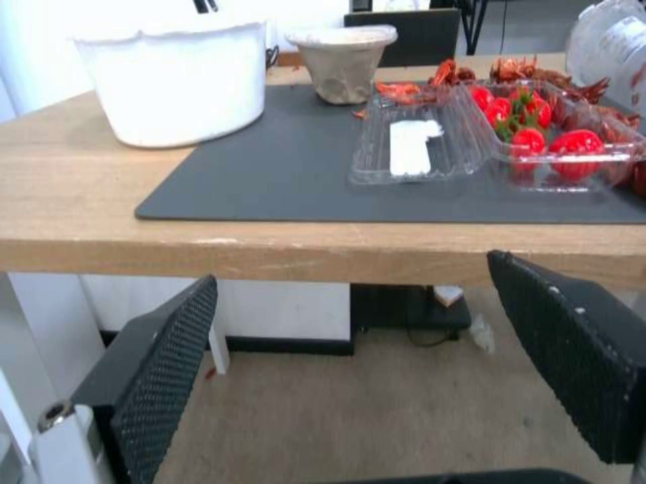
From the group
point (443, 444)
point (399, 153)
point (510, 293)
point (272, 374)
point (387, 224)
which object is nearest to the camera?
point (510, 293)

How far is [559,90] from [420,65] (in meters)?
0.367

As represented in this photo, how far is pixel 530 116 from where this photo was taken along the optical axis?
302mm

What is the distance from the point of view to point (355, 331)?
117.1 centimetres

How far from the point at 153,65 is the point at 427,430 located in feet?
3.028

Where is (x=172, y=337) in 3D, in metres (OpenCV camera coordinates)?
(-0.041, 0.019, 0.090)

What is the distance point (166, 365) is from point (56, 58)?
1010 millimetres

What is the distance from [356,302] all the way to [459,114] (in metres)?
0.940

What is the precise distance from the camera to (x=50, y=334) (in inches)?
37.52

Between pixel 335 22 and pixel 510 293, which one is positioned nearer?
pixel 510 293

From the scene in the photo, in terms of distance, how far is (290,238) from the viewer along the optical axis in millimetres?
222

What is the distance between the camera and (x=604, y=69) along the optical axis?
0.404 m

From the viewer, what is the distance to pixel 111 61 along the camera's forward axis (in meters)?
0.321

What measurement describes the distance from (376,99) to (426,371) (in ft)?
2.750

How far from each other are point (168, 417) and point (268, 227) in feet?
0.503

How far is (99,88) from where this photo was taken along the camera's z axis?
35.4cm

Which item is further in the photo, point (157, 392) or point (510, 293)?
point (510, 293)

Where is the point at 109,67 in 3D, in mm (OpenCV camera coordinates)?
(-212, -133, 326)

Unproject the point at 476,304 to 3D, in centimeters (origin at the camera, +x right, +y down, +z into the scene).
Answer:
(61.2, 17.8, 129.2)

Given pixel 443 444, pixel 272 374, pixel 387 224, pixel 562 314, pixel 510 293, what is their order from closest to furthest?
pixel 562 314 < pixel 510 293 < pixel 387 224 < pixel 443 444 < pixel 272 374

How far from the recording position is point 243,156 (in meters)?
0.333

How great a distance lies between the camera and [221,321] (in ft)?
3.715

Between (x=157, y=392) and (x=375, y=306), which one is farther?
(x=375, y=306)
